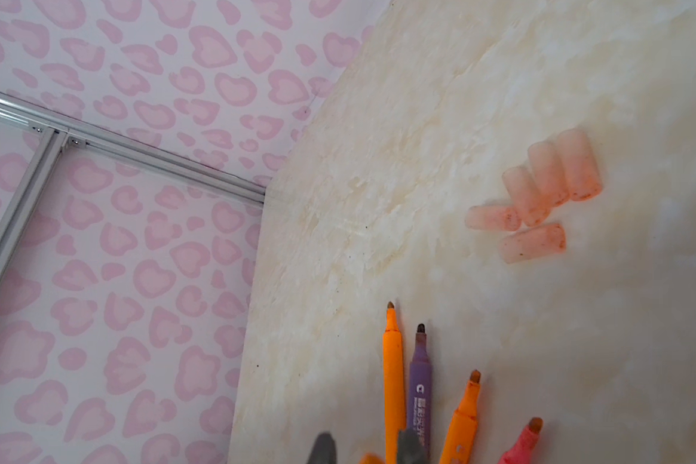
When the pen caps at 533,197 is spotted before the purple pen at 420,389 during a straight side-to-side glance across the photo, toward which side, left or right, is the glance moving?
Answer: left
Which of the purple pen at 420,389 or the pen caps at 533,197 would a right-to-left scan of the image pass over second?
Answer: the purple pen
